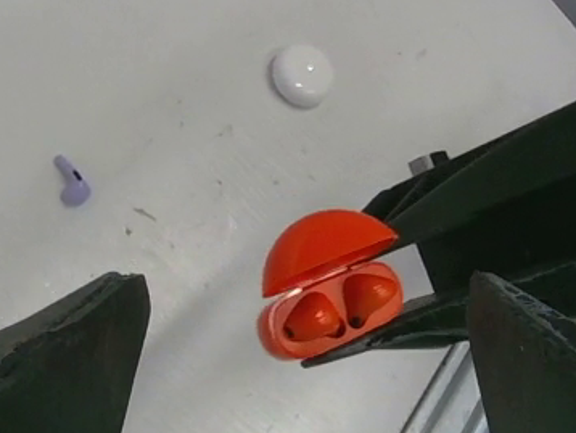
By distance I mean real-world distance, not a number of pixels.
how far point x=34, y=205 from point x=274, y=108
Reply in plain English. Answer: Point x=34, y=205 and point x=274, y=108 are 0.185 m apart.
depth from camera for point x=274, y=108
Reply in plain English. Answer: Point x=274, y=108 has a depth from the camera of 0.473 m.
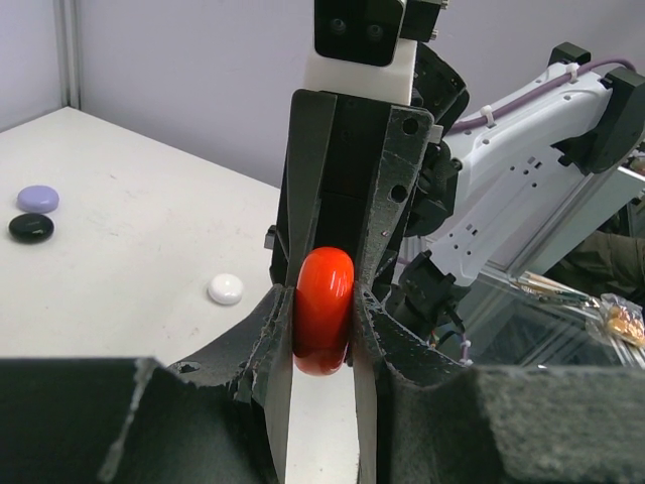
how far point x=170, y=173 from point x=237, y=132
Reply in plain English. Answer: Point x=170, y=173 and point x=237, y=132 are 0.168 m apart.
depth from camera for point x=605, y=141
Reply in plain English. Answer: Point x=605, y=141 has a depth from the camera of 0.395 m.
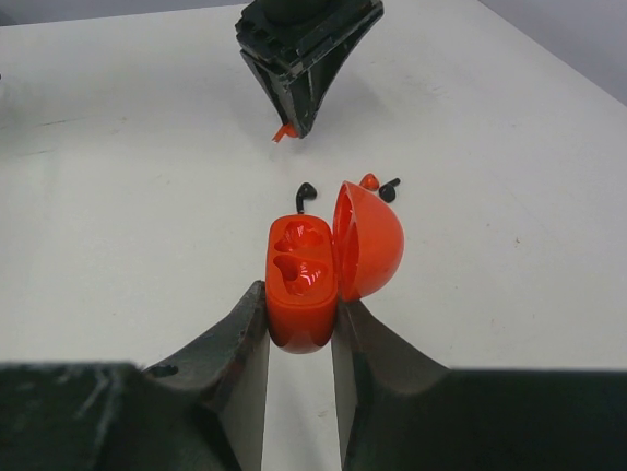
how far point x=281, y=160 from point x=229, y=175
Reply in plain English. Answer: Point x=281, y=160 and point x=229, y=175 are 0.052 m apart.
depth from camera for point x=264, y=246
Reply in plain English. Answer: Point x=264, y=246 has a depth from the camera of 0.339 m.
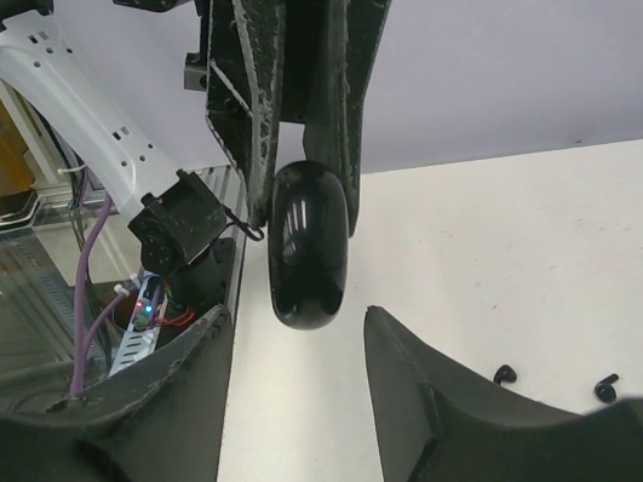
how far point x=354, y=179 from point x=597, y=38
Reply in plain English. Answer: Point x=354, y=179 and point x=597, y=38 are 0.712 m apart.
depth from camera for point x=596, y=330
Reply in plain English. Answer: Point x=596, y=330 has a depth from the camera of 0.447 m.
